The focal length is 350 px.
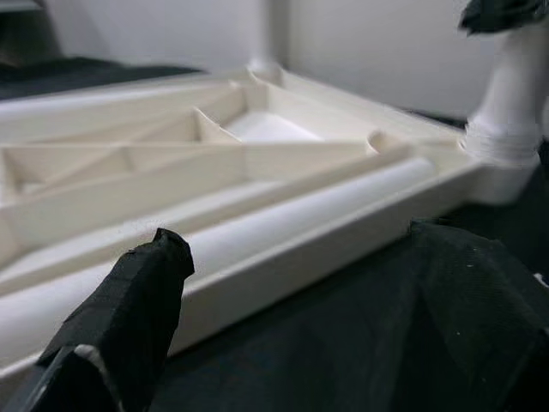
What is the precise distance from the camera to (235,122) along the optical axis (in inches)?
14.92

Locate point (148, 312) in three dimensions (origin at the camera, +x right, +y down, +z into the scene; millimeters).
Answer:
(-26, 23, 73)

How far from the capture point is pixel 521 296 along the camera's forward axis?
6.3 centimetres

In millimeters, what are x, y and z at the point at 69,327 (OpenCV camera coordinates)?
(-36, 22, 61)

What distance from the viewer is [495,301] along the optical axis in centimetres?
6.8

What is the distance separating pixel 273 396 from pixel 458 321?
0.09m

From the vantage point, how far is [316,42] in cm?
49.6

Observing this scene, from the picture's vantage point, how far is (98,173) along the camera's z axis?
0.25 m

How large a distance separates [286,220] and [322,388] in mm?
80

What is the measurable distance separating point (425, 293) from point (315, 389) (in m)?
0.08

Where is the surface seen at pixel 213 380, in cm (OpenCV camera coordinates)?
(-2.6, 7.4, 14.7)

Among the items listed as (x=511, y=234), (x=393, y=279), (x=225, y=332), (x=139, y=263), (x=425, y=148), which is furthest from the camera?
(x=425, y=148)

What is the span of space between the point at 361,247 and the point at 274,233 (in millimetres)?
60

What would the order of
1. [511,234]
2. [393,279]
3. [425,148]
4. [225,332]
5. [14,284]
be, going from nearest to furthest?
[14,284]
[225,332]
[393,279]
[511,234]
[425,148]

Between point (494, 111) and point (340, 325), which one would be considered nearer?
point (340, 325)

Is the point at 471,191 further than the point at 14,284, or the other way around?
the point at 471,191

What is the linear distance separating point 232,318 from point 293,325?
0.099ft

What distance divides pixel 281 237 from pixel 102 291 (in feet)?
0.37

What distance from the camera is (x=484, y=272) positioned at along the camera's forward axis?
0.07 meters

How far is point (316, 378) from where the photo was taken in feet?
0.49

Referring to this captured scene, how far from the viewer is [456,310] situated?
0.08 meters

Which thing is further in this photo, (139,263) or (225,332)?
(225,332)

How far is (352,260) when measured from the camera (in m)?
0.21
